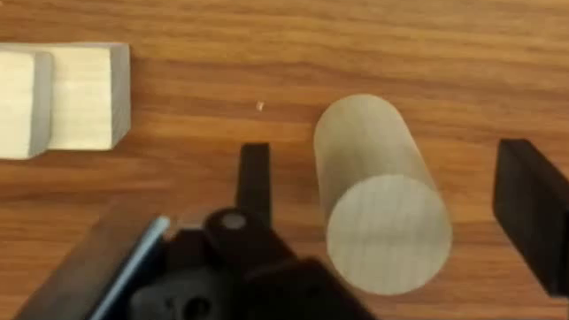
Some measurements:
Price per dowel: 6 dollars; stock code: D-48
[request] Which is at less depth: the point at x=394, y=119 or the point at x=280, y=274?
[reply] The point at x=280, y=274
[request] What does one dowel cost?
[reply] 6 dollars
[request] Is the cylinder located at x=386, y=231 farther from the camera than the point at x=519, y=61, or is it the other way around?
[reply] The point at x=519, y=61
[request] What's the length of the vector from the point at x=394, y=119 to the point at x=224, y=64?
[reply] Roughly 5.9cm
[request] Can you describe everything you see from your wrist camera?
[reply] A pale, round-ended piece lies on a brown wood-grain surface, between the dark jaws of my gripper. Two pale blocks sit close together at the upper left. Part of the gripper's dark mechanism blocks the view at the bottom left.
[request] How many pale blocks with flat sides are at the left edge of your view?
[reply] Two
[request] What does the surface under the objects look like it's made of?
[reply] Wood, or a wood-look laminate
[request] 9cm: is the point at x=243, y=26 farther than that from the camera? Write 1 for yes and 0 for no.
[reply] 1
